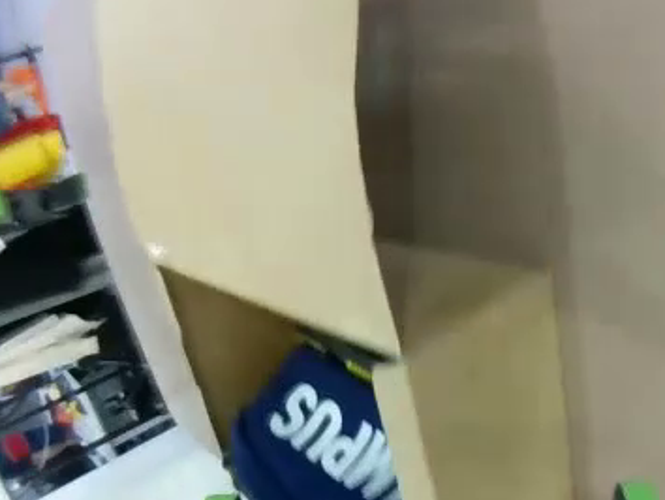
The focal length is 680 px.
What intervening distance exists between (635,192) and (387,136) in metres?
0.14

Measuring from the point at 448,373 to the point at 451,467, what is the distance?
0.04 m

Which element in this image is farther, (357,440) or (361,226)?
(357,440)

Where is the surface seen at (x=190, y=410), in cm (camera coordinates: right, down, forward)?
(-18.4, 20.1, 84.3)

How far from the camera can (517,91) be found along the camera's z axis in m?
0.25

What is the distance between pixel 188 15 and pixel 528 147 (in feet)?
0.51

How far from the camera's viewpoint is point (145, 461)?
1940mm

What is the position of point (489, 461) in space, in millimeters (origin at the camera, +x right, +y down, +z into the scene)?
(62, 85, 261)

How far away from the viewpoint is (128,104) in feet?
1.19

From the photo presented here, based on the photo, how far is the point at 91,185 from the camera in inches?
32.32

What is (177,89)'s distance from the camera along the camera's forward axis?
1.012 feet

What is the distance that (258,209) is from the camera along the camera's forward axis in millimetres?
277

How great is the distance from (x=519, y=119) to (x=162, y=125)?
17.6cm

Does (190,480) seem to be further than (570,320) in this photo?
Yes

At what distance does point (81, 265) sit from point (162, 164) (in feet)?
5.43

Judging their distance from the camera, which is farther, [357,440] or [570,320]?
[357,440]

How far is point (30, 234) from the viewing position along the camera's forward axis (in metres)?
1.81

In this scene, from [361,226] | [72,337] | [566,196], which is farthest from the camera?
[72,337]

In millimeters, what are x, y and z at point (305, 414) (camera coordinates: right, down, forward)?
(-18, 101, 412)

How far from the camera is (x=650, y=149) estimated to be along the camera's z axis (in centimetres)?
21.4

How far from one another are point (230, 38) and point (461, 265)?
0.14m

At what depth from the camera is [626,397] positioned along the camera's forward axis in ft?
0.85

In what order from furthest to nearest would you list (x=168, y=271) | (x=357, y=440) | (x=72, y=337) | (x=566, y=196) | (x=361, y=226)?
(x=72, y=337), (x=168, y=271), (x=357, y=440), (x=566, y=196), (x=361, y=226)
